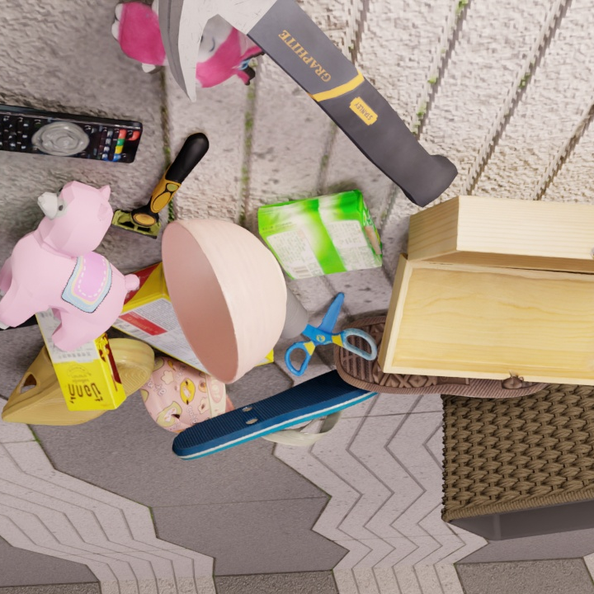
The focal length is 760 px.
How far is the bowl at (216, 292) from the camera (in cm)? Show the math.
Opposite edges: (226, 221), (226, 384)
True size parallel to the image plane ≈ 14.7 cm
Apparent size = 384 - 221 = 163 px
Distance = focal length × true size / apparent size = 760 × 14.7 / 163 = 68.5 cm
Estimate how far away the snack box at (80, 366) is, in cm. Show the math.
Opposite edges: (49, 310), (83, 411)
True size parallel to the image plane ≈ 10.9 cm
Apparent size = √((83 - 49)² + (411 - 310)²) = 107 px
Distance = focal length × true size / apparent size = 760 × 10.9 / 107 = 77.4 cm
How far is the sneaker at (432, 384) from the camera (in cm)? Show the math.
Opposite edges: (354, 320), (531, 394)
True size parallel to the image plane ≈ 22.6 cm
Apparent size = √((531 - 354)² + (394 - 320)²) = 192 px
Distance = focal length × true size / apparent size = 760 × 22.6 / 192 = 89.5 cm
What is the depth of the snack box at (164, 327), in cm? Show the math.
Opposite edges: (158, 263), (208, 373)
True size parallel to the image plane ≈ 13.3 cm
Apparent size = √((208 - 158)² + (373 - 263)²) = 121 px
Distance = focal length × true size / apparent size = 760 × 13.3 / 121 = 83.5 cm
